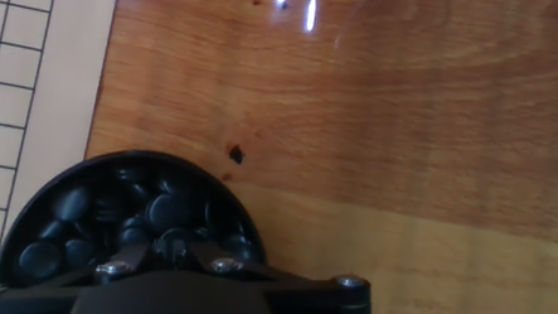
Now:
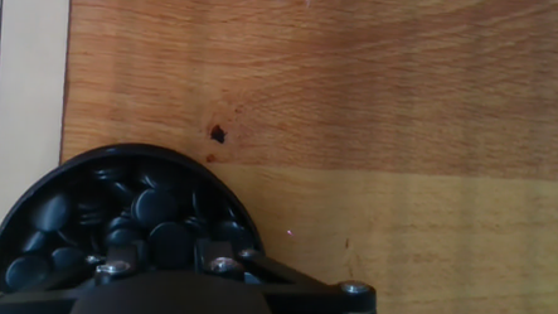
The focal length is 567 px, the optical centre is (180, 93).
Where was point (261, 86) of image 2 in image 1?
[283, 114]
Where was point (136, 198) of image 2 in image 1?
[152, 202]
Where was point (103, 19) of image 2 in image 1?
[142, 33]
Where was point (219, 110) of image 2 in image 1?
[240, 131]
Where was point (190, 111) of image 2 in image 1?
[213, 129]
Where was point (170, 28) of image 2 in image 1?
[203, 49]
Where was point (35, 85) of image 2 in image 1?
[71, 86]
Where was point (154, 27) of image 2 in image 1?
[188, 45]
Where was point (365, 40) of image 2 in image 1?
[389, 83]
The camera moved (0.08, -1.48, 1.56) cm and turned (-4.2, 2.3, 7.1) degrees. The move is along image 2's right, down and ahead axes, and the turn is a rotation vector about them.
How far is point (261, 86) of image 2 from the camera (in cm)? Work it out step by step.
Same point in image 1: (283, 114)
Lens distortion: small
With the camera's turn undone = (283, 114) rotated by (4.2, -2.3, -7.1) degrees = (259, 61)
Shift in y = 61 - 86 = -25 px
Pixels from centre = 61 - 93 = -32 px
Depth = (focal length * move down - pixels from centre * move ahead) / shift = (567 * (-1.48) - (-32) * 1.56) / (-25) = (-839.16 - (-49.92)) / (-25) = -789.24 / (-25) = 31.6 cm
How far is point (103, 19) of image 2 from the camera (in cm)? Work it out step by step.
Same point in image 1: (142, 33)
Lens distortion: small
With the camera's turn undone = (142, 33) rotated by (4.2, -2.3, -7.1) degrees = (109, -3)
Shift in y = -3 - 19 = -22 px
Pixels from centre = -3 - 93 = -96 px
Depth = (focal length * move down - pixels from centre * move ahead) / shift = (567 * (-1.48) - (-96) * 1.56) / (-22) = (-839.16 - (-149.76)) / (-22) = -689.4 / (-22) = 31.3 cm
